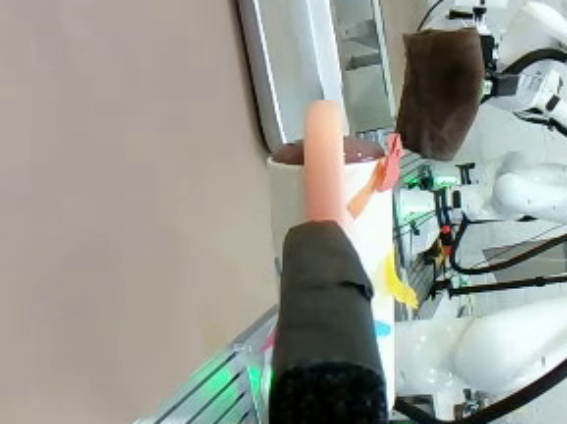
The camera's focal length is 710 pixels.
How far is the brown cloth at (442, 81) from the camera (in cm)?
85.4
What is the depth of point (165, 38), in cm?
56.6
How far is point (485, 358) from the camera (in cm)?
95.9
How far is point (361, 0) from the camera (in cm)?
398.9
